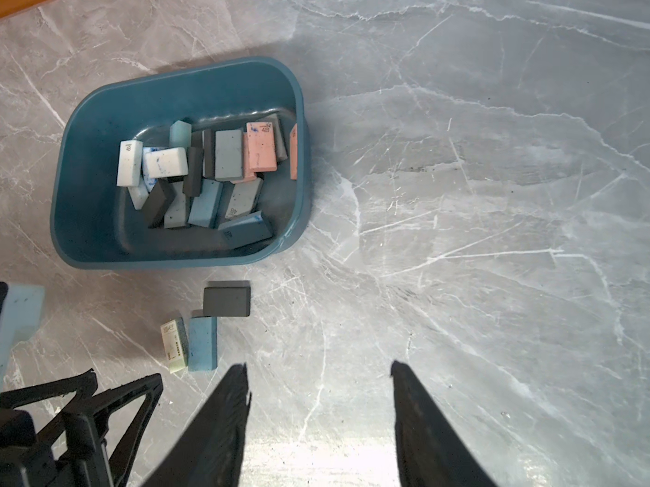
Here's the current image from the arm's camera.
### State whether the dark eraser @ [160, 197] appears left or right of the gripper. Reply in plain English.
From the hand's current position, the dark eraser @ [160, 197] is to the left.

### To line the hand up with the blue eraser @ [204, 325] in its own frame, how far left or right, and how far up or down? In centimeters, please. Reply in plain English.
To center the blue eraser @ [204, 325] on the tool axis, the gripper moves 11.0 centimeters left and 13.7 centimeters down.

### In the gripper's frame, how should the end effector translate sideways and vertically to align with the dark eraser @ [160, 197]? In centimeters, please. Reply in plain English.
The sideways and vertical offset from the gripper's axis to the dark eraser @ [160, 197] is 16.0 centimeters left and 4.5 centimeters down.

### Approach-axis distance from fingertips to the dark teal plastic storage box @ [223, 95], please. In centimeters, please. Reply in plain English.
The approach-axis offset between the TCP and the dark teal plastic storage box @ [223, 95] is 25.9 centimeters.

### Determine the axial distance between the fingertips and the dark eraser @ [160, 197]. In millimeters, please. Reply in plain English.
The forward offset of the dark eraser @ [160, 197] from the gripper's fingertips along the gripper's pointing direction is 216 millimeters.

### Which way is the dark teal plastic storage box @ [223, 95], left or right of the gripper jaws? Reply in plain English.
With respect to the fingers, the dark teal plastic storage box @ [223, 95] is located on the left.

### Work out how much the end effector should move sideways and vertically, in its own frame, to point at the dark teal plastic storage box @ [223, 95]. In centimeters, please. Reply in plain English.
The in-plane displacement from the gripper axis to the dark teal plastic storage box @ [223, 95] amounts to 9.9 centimeters left and 3.9 centimeters up.

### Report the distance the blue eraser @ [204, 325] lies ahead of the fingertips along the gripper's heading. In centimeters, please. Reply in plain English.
Measured along the approach axis, the fingertips are short of the blue eraser @ [204, 325] by 15.1 centimeters.

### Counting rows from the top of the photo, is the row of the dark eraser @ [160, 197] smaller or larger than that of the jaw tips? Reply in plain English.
The row number is smaller for the dark eraser @ [160, 197].

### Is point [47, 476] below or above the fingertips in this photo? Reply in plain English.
In the photo, point [47, 476] is below the fingertips.

